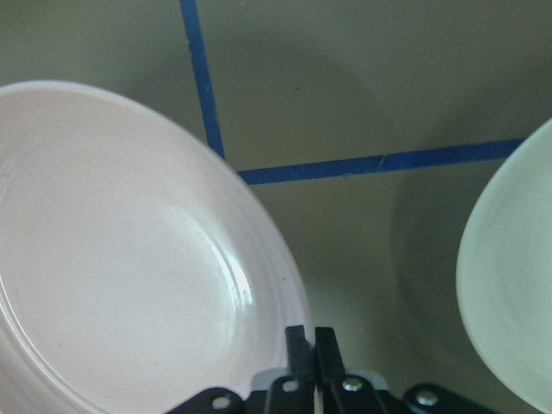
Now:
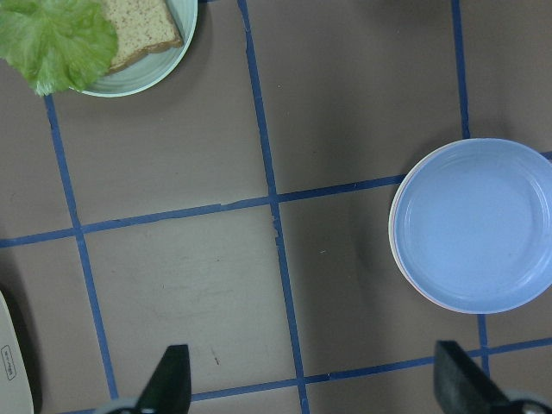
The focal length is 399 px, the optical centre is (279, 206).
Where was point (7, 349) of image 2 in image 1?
out of view
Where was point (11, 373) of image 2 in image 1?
out of view
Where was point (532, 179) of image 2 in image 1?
out of view
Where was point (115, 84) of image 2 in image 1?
out of view
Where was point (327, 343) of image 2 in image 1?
out of view
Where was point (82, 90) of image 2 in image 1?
out of view
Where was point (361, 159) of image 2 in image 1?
[373, 107]
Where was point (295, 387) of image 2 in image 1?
out of view
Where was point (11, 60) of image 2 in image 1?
out of view
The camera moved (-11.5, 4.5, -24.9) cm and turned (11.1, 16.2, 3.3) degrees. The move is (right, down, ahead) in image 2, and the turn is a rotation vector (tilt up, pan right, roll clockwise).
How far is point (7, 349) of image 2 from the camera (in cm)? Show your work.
Match in image 1: out of view, so can't triangulate
Depth by eye ≈ 47.6 cm
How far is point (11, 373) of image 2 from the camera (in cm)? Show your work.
Match in image 1: out of view, so can't triangulate
Depth by eye ≈ 47.8 cm
